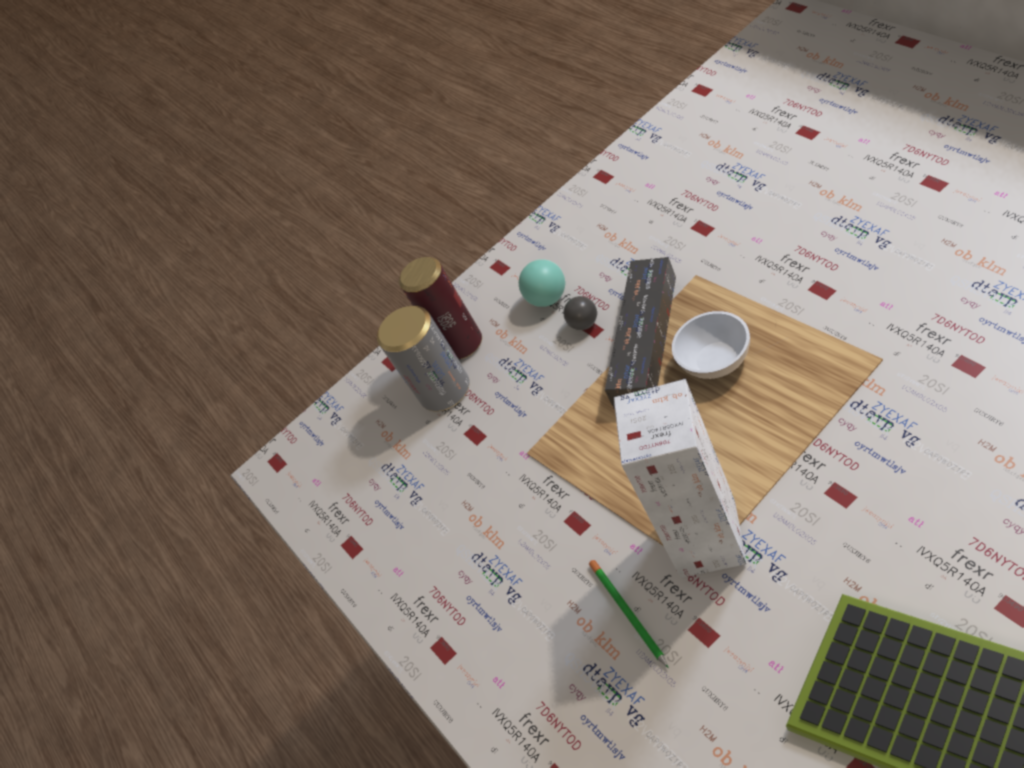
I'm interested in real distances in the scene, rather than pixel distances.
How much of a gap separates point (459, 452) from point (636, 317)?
25.1 centimetres

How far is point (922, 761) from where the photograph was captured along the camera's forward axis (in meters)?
0.88

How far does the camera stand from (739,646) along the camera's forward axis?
39.72 inches

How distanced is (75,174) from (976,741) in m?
3.30

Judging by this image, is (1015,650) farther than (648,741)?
No

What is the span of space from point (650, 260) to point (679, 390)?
1.218 feet

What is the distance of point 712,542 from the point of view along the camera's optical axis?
1.02 m

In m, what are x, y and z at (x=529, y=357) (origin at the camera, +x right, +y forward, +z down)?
(0.021, 1.323, -0.031)

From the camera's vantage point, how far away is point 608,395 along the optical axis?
3.953 feet

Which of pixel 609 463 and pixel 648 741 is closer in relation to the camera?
pixel 648 741

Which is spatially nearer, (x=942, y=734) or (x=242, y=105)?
(x=942, y=734)

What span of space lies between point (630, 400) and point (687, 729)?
29.3cm

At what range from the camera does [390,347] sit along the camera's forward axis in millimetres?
1239

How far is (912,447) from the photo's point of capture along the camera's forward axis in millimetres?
1067

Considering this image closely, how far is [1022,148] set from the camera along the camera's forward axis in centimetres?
124.3

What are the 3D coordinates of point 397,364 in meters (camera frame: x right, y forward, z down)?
(-0.129, 1.259, -0.022)

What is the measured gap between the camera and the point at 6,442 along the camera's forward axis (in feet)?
9.19
